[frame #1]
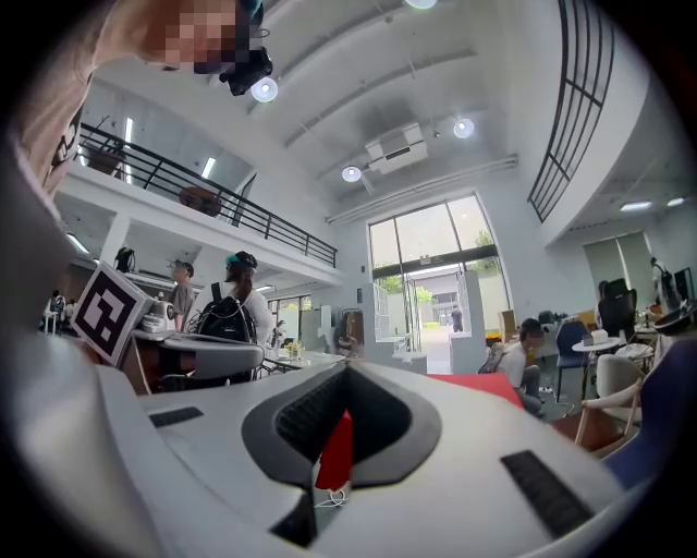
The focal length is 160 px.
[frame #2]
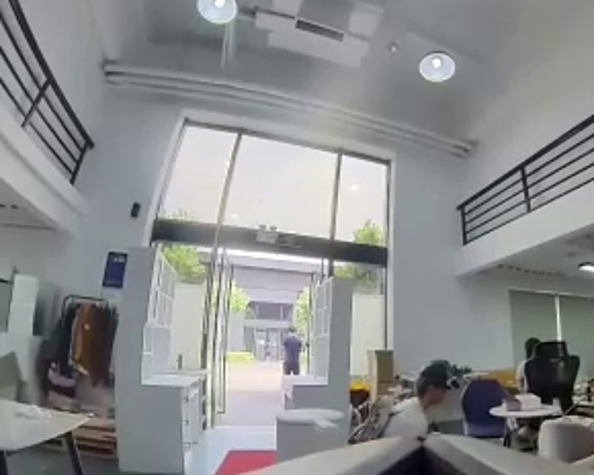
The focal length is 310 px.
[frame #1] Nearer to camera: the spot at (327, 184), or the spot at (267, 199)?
The spot at (267, 199)
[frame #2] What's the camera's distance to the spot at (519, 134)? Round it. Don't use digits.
Three hundred five centimetres
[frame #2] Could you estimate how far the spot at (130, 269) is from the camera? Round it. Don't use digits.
Two hundred fifty-seven centimetres
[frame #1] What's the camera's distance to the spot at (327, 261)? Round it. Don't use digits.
Four hundred forty-two centimetres
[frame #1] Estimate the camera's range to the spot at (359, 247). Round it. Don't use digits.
Four hundred thirty-one centimetres
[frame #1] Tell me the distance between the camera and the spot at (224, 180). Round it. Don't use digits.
Three hundred thirty-four centimetres
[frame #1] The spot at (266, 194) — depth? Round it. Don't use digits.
Three hundred thirty centimetres
